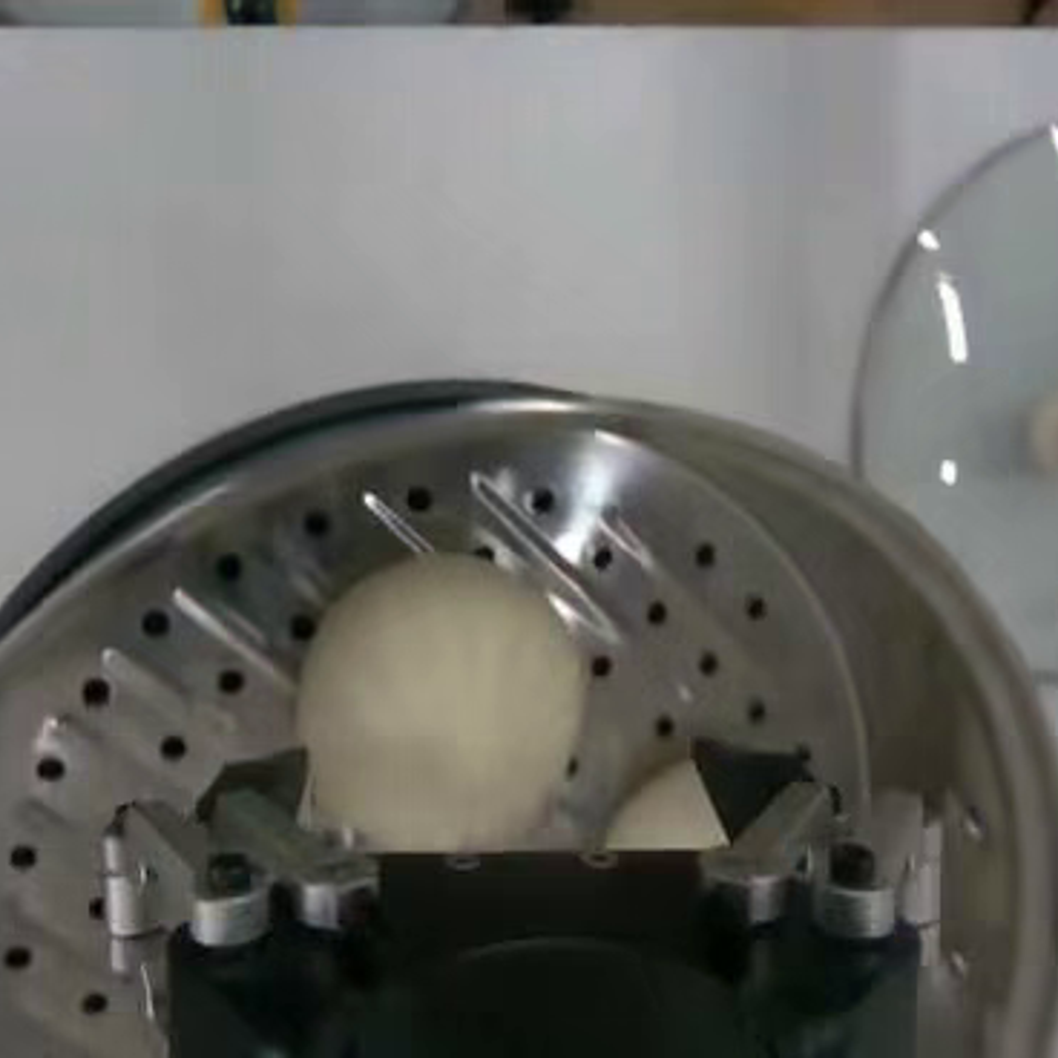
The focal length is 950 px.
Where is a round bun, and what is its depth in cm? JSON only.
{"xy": [441, 705], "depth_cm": 22.4}
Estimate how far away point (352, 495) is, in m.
0.246
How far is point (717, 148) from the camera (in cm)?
42.1
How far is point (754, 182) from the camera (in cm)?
42.8
